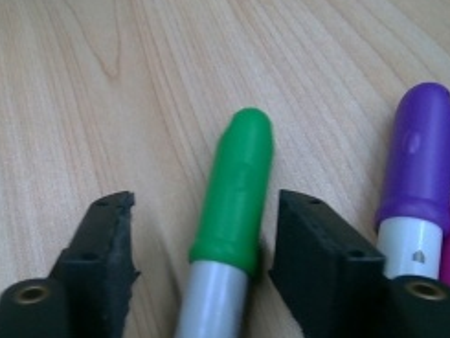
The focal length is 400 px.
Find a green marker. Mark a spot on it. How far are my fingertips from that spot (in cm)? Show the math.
Where the fingertips would meet: pixel (203, 218), depth: about 11.2 cm
Green marker: pixel (225, 248), depth: about 9.8 cm
Forward = object depth - fingertip depth = 9.8 - 11.2 = -1.4 cm
Right of the fingertips: about 0.4 cm
Down from the fingertips: about 0.7 cm
Straight-line distance = sqrt(forward^2 + right^2 + down^2) = sqrt((-1.4)^2 + 0.4^2 + 0.7^2) = 1.6 cm
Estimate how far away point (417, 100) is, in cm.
11.4
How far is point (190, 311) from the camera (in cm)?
9.5
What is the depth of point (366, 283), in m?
0.066
